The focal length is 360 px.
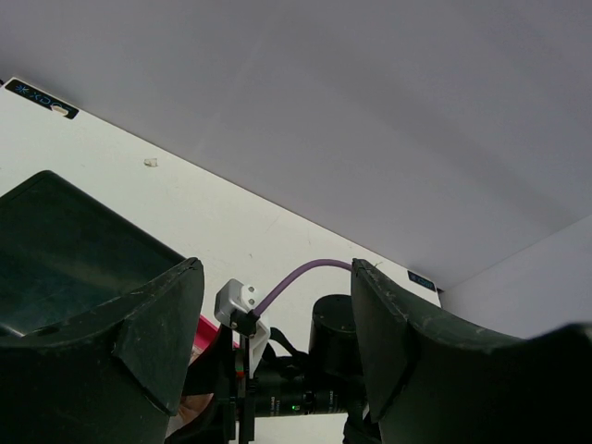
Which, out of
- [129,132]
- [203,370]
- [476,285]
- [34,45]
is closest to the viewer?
[203,370]

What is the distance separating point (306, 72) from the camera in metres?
0.619

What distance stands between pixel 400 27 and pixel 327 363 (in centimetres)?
51.2

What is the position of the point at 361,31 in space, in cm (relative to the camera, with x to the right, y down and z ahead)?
(11.4, -30.5, 56.8)

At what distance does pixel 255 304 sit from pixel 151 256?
0.460ft

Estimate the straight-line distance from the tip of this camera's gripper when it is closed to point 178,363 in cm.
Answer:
5.3

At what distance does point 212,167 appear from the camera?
77.9 centimetres

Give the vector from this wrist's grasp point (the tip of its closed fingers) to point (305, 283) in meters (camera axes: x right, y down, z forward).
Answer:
(0.040, 0.104, 0.611)

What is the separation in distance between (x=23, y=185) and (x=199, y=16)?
1.218ft

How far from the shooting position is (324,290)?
0.779m

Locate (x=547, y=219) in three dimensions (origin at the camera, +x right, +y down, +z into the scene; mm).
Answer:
(613, -14, 854)

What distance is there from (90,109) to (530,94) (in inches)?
31.73

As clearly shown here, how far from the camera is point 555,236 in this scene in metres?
0.879

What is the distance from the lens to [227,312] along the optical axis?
31.0 centimetres

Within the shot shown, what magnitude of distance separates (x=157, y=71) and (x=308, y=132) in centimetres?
29.1

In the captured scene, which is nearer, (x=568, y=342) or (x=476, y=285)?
(x=568, y=342)

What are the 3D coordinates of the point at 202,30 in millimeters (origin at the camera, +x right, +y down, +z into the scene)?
(-139, -310, 575)

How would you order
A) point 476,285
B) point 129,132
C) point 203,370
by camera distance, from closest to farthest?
point 203,370 < point 129,132 < point 476,285

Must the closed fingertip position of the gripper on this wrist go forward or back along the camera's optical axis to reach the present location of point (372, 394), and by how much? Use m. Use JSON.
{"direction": "back", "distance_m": 0.040}

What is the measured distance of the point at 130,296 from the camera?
0.331 feet

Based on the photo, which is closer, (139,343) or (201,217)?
(139,343)

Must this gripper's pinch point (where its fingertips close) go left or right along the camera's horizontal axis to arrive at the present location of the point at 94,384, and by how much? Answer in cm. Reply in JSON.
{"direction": "left", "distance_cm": 3.2}

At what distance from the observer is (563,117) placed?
2.175 ft

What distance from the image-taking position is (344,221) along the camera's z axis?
34.83 inches

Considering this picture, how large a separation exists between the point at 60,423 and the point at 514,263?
1.082 metres

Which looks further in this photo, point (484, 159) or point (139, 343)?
point (484, 159)

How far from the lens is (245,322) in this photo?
0.310 metres
